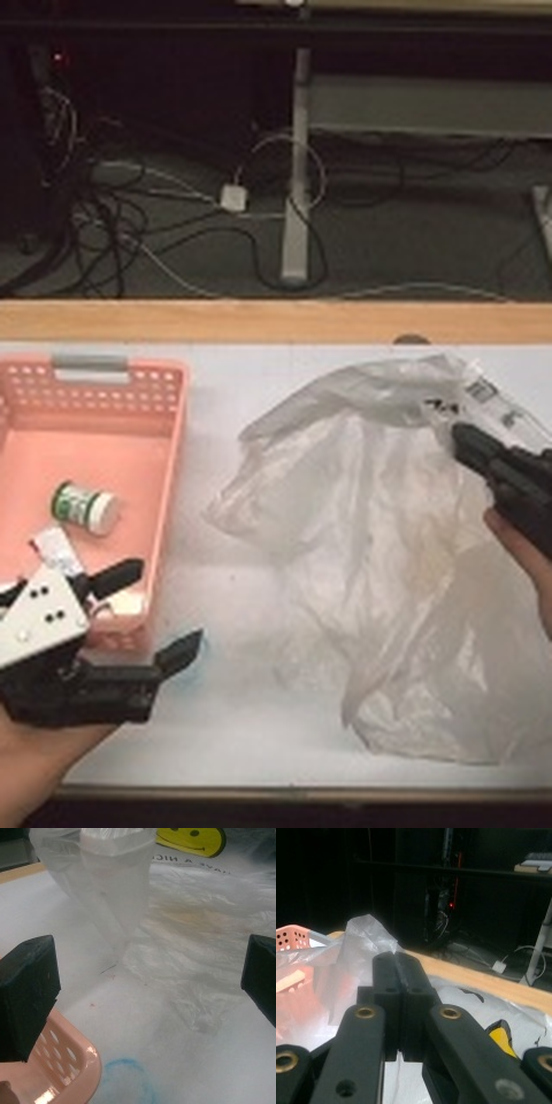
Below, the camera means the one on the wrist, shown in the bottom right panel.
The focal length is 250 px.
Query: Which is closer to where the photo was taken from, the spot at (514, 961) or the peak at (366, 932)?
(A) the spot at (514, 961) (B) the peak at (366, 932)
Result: B
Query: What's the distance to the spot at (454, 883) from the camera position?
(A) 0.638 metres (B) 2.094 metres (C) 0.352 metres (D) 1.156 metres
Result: B
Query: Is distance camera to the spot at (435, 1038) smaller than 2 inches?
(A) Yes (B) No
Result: B
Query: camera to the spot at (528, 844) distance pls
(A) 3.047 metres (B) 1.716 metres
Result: B
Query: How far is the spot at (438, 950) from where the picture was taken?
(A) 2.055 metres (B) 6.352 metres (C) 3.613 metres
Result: A
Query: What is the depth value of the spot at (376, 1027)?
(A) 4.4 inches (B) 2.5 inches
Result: B
